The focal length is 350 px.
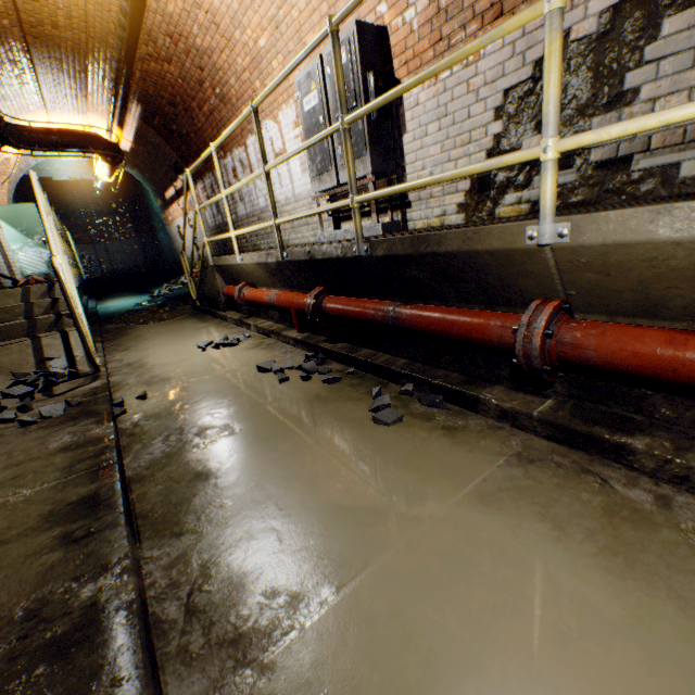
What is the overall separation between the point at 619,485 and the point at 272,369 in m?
2.46

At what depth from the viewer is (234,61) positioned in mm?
5223

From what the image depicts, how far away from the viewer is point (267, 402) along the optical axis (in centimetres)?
247

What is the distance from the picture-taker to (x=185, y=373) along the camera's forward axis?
3365mm

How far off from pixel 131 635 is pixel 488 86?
377cm

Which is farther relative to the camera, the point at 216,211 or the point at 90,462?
the point at 216,211

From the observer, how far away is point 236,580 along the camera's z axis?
46.1 inches

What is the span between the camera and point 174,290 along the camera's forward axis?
10.4m

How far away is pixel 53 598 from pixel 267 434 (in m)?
1.11

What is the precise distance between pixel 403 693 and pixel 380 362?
188 centimetres

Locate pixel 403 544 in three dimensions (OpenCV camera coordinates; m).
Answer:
(0.19, 0.69, 1.21)

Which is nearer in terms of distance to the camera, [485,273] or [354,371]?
[485,273]

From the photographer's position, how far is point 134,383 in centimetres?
328

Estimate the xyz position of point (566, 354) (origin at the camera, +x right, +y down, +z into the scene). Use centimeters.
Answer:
(96, 3, 152)

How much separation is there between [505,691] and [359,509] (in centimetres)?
68

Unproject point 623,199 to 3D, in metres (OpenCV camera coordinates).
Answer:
(1.82, -0.98, 2.29)

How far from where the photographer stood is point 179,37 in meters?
5.44

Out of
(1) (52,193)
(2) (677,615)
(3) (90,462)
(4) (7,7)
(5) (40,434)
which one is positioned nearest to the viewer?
(2) (677,615)

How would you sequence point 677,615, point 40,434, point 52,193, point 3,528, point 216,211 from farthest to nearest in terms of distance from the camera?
1. point 52,193
2. point 216,211
3. point 40,434
4. point 3,528
5. point 677,615

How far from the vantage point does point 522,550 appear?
44.4 inches

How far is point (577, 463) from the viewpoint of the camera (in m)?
1.47

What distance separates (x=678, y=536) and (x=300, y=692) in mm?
1211

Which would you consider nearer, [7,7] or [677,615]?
[677,615]
